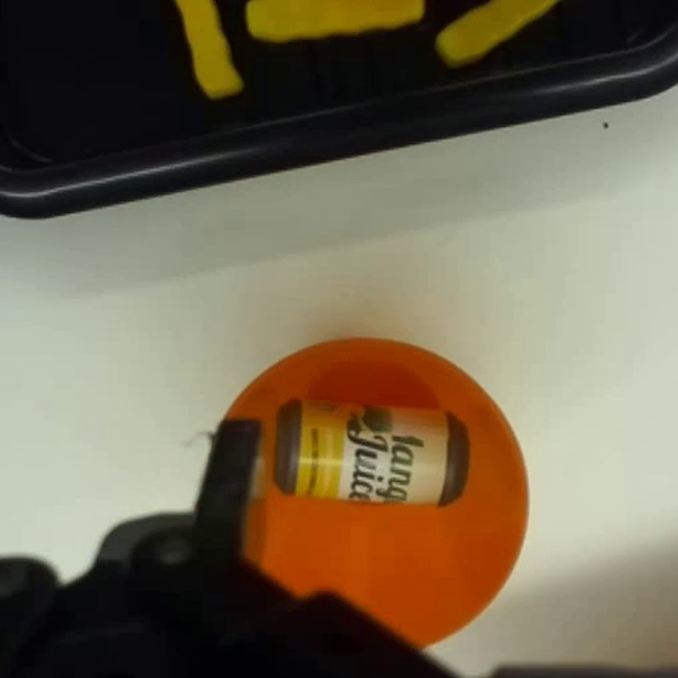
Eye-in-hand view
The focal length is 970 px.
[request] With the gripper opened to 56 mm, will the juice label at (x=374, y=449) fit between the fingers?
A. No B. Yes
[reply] B. Yes
